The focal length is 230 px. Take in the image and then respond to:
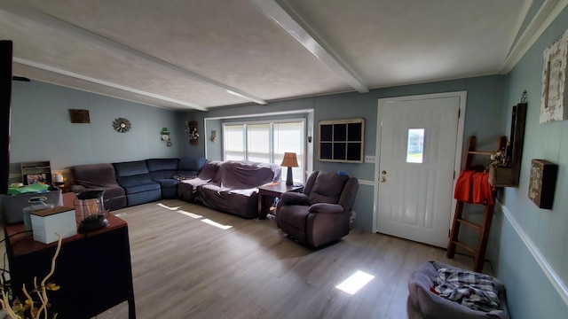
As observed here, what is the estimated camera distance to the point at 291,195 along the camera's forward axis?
337 centimetres

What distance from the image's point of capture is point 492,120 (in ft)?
8.61

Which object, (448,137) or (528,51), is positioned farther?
(448,137)

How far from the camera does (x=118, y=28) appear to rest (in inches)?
77.7

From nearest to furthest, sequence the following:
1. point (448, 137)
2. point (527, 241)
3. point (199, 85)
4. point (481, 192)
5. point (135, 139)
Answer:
point (527, 241) → point (481, 192) → point (448, 137) → point (199, 85) → point (135, 139)

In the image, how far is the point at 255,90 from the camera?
3.81 meters

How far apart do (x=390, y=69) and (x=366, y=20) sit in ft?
3.71

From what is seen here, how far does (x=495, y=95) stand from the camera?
259 cm

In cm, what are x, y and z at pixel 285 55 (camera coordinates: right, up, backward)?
(1, 107, -233)

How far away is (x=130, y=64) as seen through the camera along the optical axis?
286 centimetres

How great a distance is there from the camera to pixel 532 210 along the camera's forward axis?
1515mm

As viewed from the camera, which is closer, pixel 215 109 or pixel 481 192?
pixel 481 192

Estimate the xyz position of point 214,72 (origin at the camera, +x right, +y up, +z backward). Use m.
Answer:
(-0.90, 1.13, -2.96)

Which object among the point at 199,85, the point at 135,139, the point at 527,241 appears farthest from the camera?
the point at 135,139

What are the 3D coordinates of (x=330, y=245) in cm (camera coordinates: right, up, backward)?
(62, -115, -306)

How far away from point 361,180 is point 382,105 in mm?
1150

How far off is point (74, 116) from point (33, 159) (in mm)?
1015

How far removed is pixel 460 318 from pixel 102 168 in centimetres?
605

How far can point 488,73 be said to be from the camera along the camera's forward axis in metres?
2.60

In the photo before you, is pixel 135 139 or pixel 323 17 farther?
pixel 135 139

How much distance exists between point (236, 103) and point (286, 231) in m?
3.10

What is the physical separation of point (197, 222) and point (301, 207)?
6.03ft

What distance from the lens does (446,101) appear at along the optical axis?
285 centimetres
